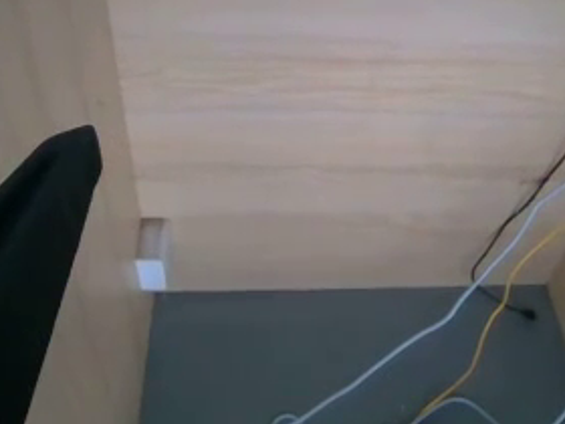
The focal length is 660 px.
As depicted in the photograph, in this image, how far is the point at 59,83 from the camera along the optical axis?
0.578m

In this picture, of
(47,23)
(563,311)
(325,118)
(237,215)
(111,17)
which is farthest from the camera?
(563,311)

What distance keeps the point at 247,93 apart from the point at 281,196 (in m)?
0.206

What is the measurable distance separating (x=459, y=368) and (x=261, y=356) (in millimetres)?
327

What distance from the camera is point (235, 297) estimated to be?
115.8 cm

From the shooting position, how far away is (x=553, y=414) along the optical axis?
3.527 ft

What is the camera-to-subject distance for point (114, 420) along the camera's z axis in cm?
87.6

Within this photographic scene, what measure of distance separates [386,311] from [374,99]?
434 millimetres

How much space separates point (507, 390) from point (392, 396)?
19.3 centimetres

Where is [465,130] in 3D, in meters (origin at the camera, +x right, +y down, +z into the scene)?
(0.255, -0.112, 0.915)

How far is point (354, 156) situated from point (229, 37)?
267mm

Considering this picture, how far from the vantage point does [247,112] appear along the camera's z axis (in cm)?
86.4

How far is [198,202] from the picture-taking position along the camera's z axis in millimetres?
990

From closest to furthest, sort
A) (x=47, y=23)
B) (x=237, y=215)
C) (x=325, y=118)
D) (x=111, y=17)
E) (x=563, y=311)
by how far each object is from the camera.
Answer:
(x=47, y=23) → (x=111, y=17) → (x=325, y=118) → (x=237, y=215) → (x=563, y=311)

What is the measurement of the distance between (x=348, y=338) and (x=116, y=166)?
0.509 metres

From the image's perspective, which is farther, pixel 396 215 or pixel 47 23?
pixel 396 215

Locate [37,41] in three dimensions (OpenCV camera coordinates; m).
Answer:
(-0.192, -0.133, 0.523)

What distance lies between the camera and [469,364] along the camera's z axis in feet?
3.643

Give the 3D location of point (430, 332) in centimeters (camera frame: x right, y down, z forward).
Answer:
(25.3, 20.6, 113.7)

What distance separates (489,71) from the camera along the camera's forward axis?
84.0cm

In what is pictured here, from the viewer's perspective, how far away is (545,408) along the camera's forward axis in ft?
3.536

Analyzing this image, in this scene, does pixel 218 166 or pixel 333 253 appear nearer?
pixel 218 166

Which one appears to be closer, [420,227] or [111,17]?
[111,17]
